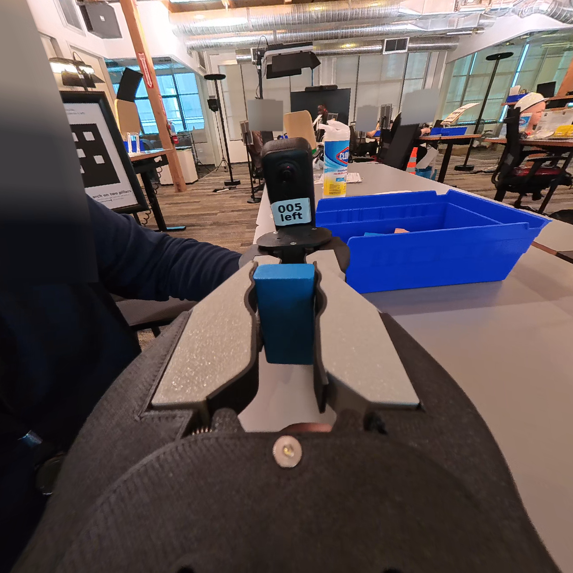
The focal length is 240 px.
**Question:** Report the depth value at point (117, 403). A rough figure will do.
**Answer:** About 6 cm.

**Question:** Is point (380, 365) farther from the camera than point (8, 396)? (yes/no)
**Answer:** No.

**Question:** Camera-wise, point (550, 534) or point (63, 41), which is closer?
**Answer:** Point (550, 534).

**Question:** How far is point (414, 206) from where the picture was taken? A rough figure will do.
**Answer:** About 51 cm.

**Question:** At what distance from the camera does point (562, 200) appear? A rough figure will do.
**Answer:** About 295 cm.

